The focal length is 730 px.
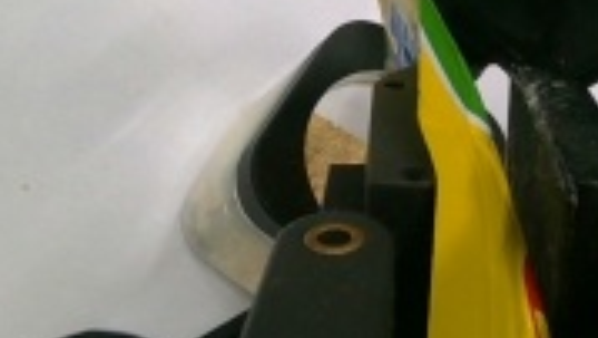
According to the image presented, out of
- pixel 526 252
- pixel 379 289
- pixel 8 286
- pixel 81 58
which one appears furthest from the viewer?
pixel 81 58

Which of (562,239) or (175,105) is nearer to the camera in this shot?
(562,239)

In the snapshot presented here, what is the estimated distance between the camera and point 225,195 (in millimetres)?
219

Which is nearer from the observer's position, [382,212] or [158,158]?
[382,212]

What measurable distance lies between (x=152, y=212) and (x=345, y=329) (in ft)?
0.698

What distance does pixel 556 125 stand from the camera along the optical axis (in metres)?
0.089

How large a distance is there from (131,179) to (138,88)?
3.4cm

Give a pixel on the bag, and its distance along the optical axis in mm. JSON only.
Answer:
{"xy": [479, 332], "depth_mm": 78}

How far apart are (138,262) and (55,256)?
0.088 feet

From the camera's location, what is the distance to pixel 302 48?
0.309m

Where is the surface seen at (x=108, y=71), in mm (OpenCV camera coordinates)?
(-68, -36, 275)

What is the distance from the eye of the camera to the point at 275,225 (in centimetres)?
20.2

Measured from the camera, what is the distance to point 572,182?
0.076m

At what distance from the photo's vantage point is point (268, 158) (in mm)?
204

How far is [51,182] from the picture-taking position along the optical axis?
26.0cm

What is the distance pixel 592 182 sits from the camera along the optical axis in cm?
7.5

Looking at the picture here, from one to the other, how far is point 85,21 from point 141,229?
79 mm

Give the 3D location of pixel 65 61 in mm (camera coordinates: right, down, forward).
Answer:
(-82, -39, 270)
